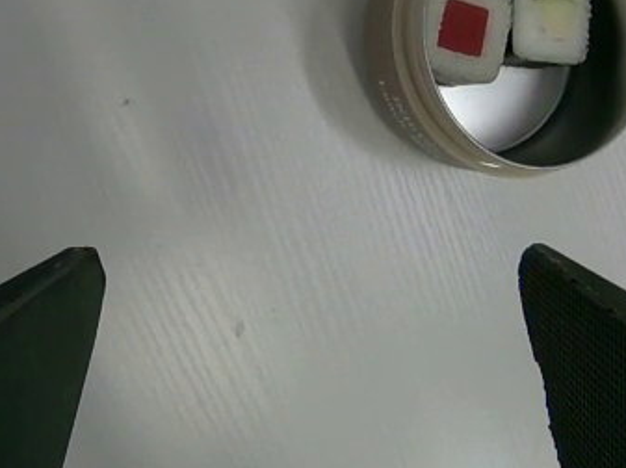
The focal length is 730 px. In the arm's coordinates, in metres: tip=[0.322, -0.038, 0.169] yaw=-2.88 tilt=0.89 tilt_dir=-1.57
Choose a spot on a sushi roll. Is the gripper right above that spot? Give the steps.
Sushi roll: at (469, 12)
Where the gripper would land: (196, 211)
Error right in the image ~ 0.106 m
Error up in the image ~ 0.080 m
Image right, in the arm's axes = (cos(yaw), sin(yaw)) = (cos(-2.88), sin(-2.88)) = (-0.966, -0.259)
Image up, in the arm's axes = (-sin(yaw), cos(yaw)) = (0.259, -0.966)
Move = error right * image right + error up * image up = 0.106 * (-0.966, -0.259) + 0.080 * (0.259, -0.966) = (-0.082, -0.105) m
New position = tip + move = (0.322, -0.038) + (-0.082, -0.105) = (0.240, -0.143) m
Distance to move = sqrt((-0.082)**2 + (-0.105)**2) = 0.133 m
Lined up (within 0.02 m)? 0.133 >= 0.02, so no
